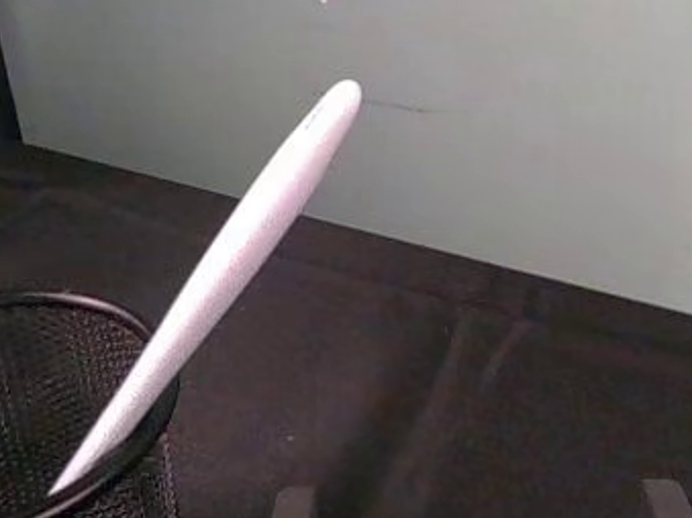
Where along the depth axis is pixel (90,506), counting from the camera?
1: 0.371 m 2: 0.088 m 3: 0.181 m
3
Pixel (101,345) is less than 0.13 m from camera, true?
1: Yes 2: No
2
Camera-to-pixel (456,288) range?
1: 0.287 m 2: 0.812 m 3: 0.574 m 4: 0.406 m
4
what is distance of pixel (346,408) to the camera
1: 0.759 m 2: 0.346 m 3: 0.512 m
2
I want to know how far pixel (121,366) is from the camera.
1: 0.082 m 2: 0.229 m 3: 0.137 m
2
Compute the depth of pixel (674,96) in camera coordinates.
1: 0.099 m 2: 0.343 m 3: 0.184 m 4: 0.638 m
4
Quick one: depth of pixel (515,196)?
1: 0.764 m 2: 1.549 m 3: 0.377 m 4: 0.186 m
1
